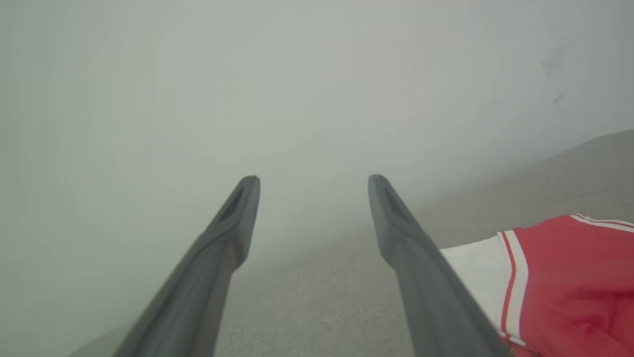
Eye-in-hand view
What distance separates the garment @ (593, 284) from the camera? 20.4 cm
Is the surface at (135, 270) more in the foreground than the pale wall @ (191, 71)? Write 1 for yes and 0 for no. 0
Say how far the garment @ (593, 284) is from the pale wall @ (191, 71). 56.9 cm
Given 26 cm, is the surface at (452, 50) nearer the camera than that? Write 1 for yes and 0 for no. 0
